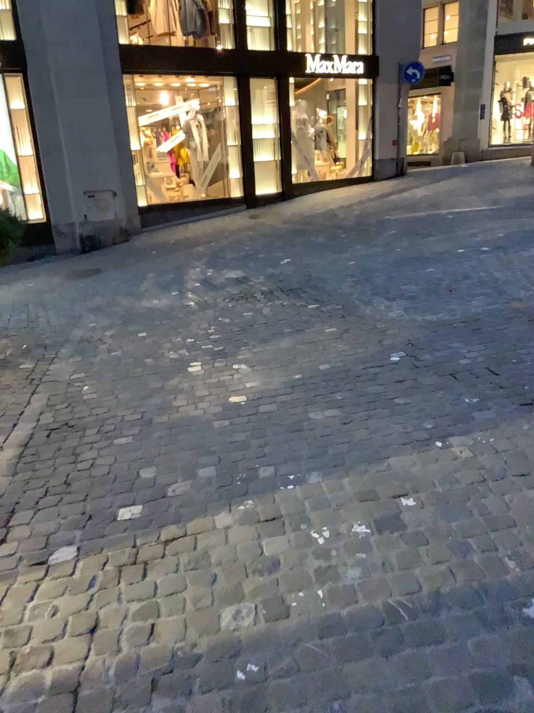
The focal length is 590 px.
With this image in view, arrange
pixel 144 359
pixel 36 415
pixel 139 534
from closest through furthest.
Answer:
1. pixel 139 534
2. pixel 36 415
3. pixel 144 359

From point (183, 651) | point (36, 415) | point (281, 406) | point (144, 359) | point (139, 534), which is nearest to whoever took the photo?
point (183, 651)

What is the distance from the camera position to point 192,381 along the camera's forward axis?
383cm

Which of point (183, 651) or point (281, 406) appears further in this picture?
point (281, 406)

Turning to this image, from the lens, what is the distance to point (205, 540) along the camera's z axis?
2.16 m

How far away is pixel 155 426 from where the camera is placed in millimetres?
3225

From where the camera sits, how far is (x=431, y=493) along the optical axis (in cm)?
227

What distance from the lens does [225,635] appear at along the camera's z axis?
171 centimetres

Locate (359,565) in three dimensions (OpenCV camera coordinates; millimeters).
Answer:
(302, 702, 1923)

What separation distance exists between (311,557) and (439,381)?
1.63 meters

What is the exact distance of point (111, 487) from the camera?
2.63 metres

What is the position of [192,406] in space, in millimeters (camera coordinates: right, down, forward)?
(-427, 334, 3426)

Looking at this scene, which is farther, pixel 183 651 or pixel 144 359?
pixel 144 359

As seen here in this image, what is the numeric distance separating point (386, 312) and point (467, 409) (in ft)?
6.50

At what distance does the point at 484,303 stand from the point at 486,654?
138 inches

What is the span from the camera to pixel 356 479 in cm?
244

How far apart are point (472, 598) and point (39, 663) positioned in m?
1.26

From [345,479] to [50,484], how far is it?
1354 millimetres

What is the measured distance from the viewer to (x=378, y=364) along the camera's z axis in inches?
146

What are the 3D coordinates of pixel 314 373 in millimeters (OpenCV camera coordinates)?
(302, 153, 3699)

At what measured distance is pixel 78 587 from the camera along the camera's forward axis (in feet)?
6.54

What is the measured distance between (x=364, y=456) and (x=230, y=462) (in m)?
0.61

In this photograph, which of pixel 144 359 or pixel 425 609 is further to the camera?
pixel 144 359
